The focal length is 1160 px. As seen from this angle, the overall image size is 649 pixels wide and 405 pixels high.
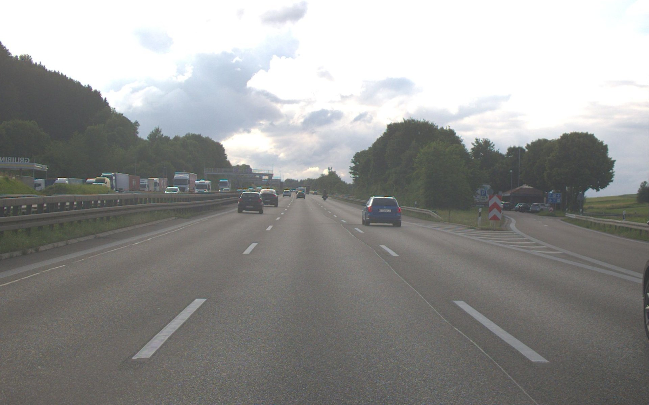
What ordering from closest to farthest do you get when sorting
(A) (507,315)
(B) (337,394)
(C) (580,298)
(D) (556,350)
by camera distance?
1. (B) (337,394)
2. (D) (556,350)
3. (A) (507,315)
4. (C) (580,298)

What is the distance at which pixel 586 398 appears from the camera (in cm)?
867

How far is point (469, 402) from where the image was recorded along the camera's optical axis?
8498mm

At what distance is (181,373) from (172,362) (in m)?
0.57

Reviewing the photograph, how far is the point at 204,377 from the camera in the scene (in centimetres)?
953

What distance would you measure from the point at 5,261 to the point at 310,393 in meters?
15.7

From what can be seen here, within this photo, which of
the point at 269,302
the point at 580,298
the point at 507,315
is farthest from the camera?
the point at 580,298

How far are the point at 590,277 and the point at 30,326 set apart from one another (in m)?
12.3

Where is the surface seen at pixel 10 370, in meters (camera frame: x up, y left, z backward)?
(-1.43, 2.62, -9.72)

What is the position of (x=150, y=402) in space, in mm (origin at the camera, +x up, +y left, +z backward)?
(-1459, 1234, -8322)

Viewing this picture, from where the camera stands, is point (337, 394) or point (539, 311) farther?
point (539, 311)

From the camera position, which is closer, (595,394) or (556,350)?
(595,394)

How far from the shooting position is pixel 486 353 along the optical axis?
11008mm

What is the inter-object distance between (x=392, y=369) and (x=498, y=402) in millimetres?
1645

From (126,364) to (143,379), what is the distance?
32.4 inches

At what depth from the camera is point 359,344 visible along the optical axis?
11.6m

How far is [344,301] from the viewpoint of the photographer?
1613 centimetres

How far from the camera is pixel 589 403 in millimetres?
8447

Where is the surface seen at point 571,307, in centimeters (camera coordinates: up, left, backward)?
(-148, -340, -1582)

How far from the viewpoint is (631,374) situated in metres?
9.94

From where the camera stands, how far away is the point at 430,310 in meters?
15.0

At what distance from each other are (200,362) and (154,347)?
1.00m

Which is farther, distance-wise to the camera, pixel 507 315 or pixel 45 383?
pixel 507 315
